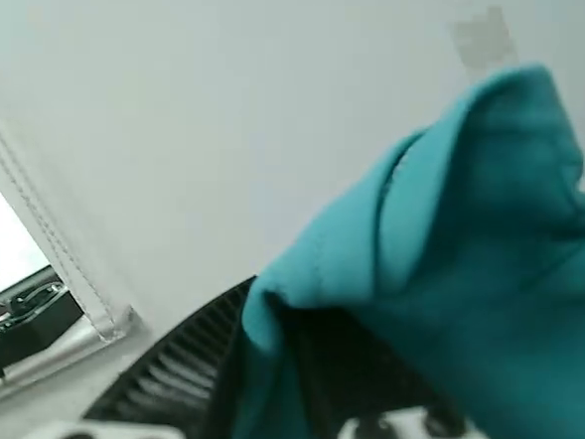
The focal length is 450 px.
**In this picture, how far from the camera is point (4, 154)? Answer in a sentence.**
The camera is 61.4 cm from point (4, 154).

**Under 40 cm from the camera, point (17, 156)? True or false?**
False

**From where this photo was taken, how far away is point (511, 40)? Tell me briefly.**
Around 52.5 cm.

**So how far is point (4, 154) from point (14, 284)? Tell me briefly.**
About 40.6 cm apart.

**Between point (14, 284) and point (459, 64), which is further from where the shot was taken? Answer in a sentence.**
Point (14, 284) is more distant.

**Is point (351, 400) further away from the camera than point (17, 30)? True or false?**
False

